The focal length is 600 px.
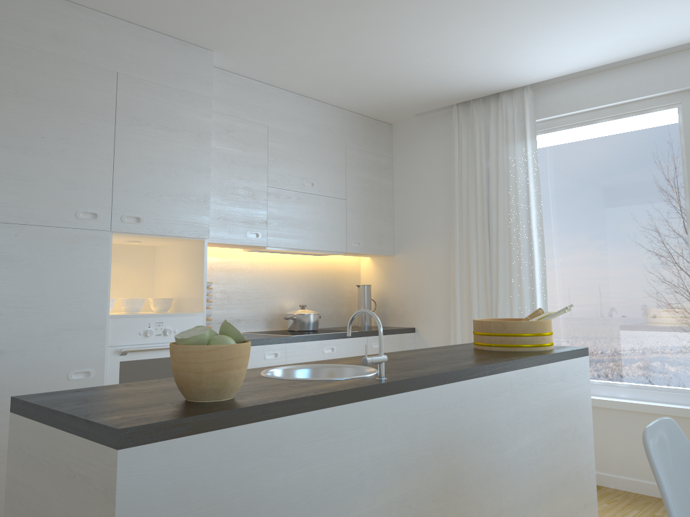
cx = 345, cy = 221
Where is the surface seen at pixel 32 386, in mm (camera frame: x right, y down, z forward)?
(-1431, 756, 2726)

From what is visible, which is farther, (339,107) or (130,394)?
(339,107)

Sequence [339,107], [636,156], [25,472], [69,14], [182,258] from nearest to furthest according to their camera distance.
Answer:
[25,472]
[69,14]
[182,258]
[636,156]
[339,107]

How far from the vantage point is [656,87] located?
3773mm

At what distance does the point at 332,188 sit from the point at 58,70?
7.14 ft

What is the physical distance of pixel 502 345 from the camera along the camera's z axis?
2.76m

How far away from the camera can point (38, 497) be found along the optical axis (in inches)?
55.3

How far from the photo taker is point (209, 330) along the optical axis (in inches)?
59.0

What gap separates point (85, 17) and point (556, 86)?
3.07 m

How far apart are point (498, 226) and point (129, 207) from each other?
2545 millimetres

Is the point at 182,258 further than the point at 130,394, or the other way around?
the point at 182,258

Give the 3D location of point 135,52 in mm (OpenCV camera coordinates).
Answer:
(-1144, -920, 3261)

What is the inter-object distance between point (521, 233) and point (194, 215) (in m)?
2.26

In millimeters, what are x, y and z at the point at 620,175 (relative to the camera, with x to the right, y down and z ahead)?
(1834, -303, 3965)

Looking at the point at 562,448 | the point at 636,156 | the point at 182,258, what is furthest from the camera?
the point at 636,156

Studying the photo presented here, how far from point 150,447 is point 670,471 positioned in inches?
47.4

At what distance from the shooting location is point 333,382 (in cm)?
180

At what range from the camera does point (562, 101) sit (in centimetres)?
419

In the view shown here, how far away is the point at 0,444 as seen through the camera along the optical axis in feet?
8.56

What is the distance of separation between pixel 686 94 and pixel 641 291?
126cm

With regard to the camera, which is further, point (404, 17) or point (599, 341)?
point (599, 341)

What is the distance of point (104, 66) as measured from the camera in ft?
10.2

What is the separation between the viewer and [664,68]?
375 centimetres
